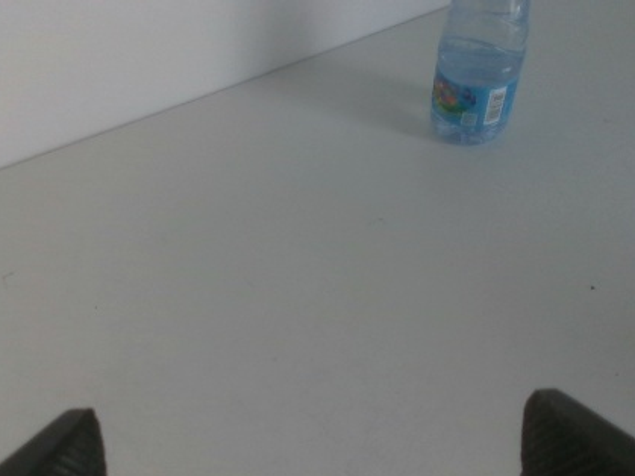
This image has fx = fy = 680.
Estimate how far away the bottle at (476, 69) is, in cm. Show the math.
Actual span: about 6.2 cm
Endpoints: (437, 64), (517, 75)
Apparent span = sqrt((517 - 437)^2 + (75 - 64)^2) = 81 px
Distance from the camera = focal length * actual span / apparent span = 680 * 6.2 / 81 = 52.0 cm
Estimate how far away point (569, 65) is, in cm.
64.8
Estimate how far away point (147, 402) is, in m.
0.439
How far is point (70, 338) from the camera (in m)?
0.474
